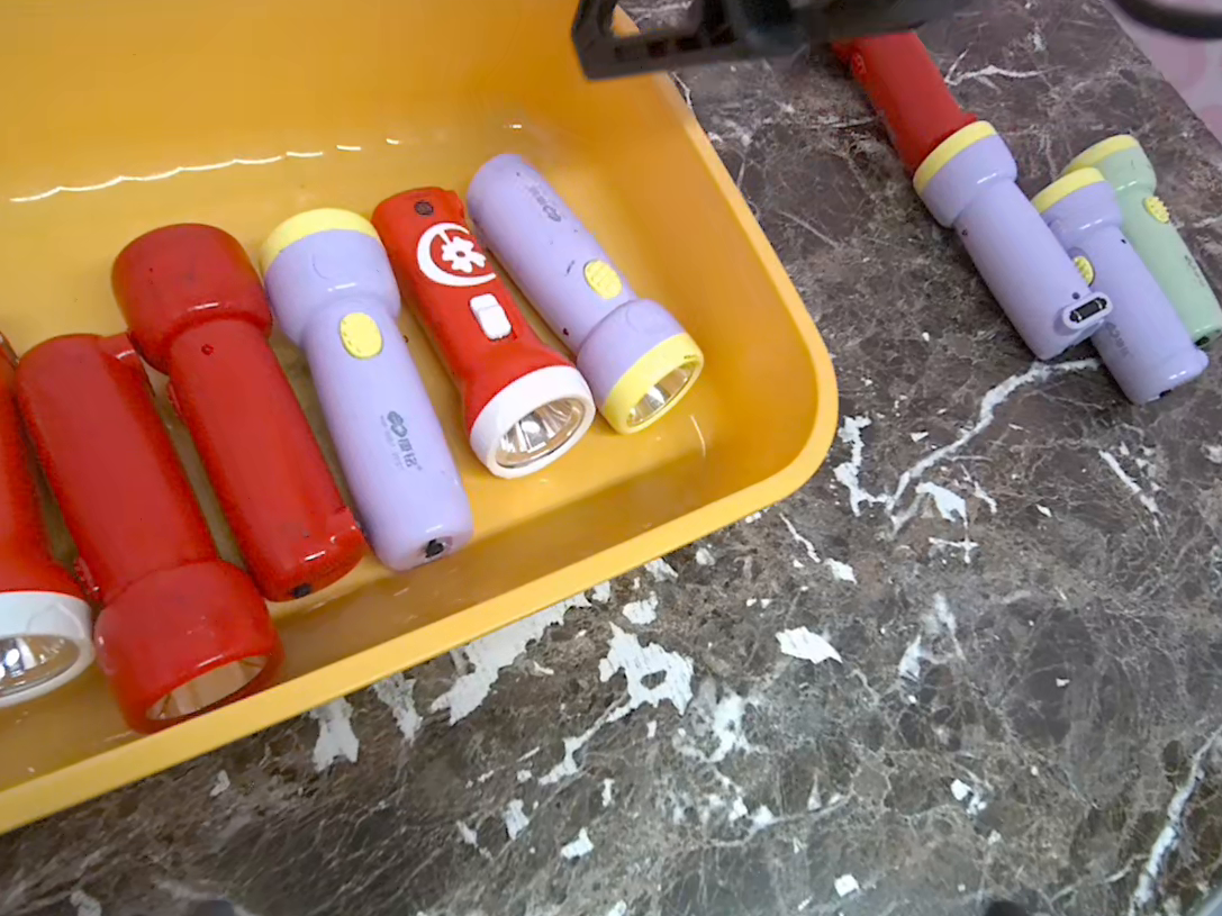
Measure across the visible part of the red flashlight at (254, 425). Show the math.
Actual span: about 12.4 cm
Opposite edges: (156, 230), (333, 582)
Apparent span = sqrt((333 - 156)^2 + (582 - 230)^2) = 394 px
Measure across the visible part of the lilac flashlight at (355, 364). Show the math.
Actual span: about 12.5 cm
Opposite edges: (306, 212), (421, 563)
Apparent span = sqrt((421 - 306)^2 + (563 - 212)^2) = 369 px
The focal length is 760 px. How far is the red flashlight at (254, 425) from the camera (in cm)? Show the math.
Distance = focal length * actual span / apparent span = 760 * 12.4 / 394 = 23.9 cm
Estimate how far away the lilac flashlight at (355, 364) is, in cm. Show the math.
Distance = focal length * actual span / apparent span = 760 * 12.5 / 369 = 25.7 cm
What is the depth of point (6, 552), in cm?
21.2
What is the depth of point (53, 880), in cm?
21.7
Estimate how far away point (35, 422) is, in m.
0.233
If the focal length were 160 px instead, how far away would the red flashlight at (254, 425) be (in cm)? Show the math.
Distance = focal length * actual span / apparent span = 160 * 12.4 / 394 = 5.0 cm
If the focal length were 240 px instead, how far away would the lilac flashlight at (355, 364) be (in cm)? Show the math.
Distance = focal length * actual span / apparent span = 240 * 12.5 / 369 = 8.1 cm
